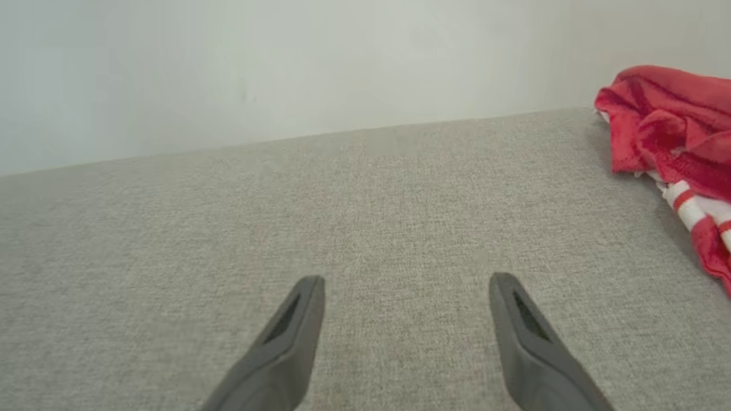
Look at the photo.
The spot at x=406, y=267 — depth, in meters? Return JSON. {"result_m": 0.164}
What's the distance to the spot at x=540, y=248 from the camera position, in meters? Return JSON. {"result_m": 0.161}
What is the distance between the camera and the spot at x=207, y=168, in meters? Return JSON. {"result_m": 0.293}
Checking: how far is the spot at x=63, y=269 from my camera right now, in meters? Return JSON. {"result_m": 0.203}
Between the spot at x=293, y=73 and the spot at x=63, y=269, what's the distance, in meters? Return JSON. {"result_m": 0.324}
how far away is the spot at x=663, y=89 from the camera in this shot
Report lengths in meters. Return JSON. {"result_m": 0.210}
